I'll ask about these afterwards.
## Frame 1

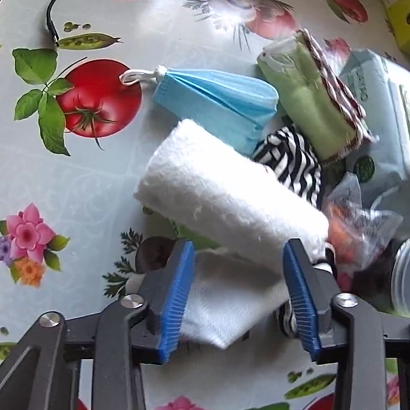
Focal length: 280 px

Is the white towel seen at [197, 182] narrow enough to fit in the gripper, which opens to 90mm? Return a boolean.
True

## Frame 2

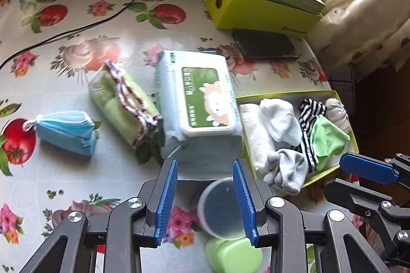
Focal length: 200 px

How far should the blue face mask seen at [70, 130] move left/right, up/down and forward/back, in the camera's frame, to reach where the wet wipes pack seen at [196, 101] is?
Right by 150mm, up by 33mm, forward by 25mm.

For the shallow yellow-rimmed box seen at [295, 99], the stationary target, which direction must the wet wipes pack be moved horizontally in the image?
Right.

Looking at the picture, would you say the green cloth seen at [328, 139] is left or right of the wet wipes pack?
Right.

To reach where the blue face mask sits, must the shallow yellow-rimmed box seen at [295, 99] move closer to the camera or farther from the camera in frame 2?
Closer.

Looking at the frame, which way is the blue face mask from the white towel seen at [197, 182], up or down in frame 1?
Up.

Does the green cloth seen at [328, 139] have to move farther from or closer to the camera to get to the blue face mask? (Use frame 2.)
Closer.

